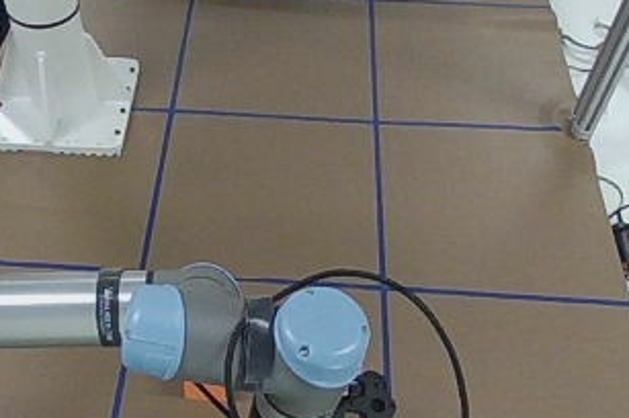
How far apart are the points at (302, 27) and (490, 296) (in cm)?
76.0
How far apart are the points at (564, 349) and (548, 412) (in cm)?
11.8
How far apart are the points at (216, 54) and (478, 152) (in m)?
0.575
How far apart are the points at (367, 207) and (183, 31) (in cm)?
61.4
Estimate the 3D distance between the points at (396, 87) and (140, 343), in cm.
111.7
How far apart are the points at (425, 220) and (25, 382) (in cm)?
71.8
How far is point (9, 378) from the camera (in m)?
1.133
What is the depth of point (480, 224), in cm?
131.5
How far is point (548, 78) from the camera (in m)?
1.545
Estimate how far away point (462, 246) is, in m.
1.288
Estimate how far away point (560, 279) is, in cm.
124.7
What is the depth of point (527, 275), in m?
1.254
